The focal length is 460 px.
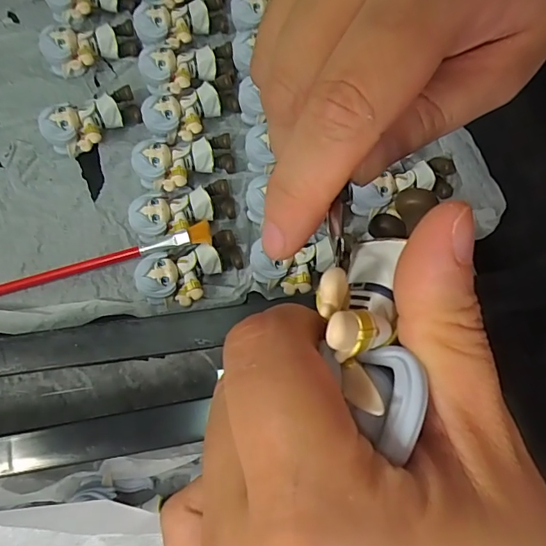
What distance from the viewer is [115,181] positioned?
0.306 metres

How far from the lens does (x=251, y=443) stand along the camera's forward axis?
3.01 inches

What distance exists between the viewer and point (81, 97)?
320 millimetres

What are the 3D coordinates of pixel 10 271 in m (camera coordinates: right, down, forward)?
(-0.169, -0.001, 0.291)

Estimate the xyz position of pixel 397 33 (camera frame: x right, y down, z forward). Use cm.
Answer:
(2.4, -4.6, 8.8)

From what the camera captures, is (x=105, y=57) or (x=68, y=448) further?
(x=105, y=57)

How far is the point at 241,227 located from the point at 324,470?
0.229 meters

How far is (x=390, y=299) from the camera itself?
0.101m

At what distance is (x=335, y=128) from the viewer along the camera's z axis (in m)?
0.094

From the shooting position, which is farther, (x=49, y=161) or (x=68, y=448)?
(x=49, y=161)

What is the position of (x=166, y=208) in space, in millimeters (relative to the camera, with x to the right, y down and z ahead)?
(-65, -39, 275)

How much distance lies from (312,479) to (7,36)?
1.302 feet

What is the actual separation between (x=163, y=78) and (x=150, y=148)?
0.190 ft

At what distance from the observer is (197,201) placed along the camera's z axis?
0.278m

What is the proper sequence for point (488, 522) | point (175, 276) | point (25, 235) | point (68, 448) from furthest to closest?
point (25, 235)
point (175, 276)
point (68, 448)
point (488, 522)

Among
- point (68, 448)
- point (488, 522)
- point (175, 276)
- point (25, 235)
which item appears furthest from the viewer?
point (25, 235)

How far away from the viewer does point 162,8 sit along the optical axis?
0.309 m

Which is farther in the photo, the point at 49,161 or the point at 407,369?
the point at 49,161

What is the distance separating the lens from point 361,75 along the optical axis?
0.090 m

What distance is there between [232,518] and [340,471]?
0.023 meters

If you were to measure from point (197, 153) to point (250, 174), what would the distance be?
0.037 metres

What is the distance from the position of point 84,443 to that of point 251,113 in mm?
223

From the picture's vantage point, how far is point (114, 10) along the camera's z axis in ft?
1.100
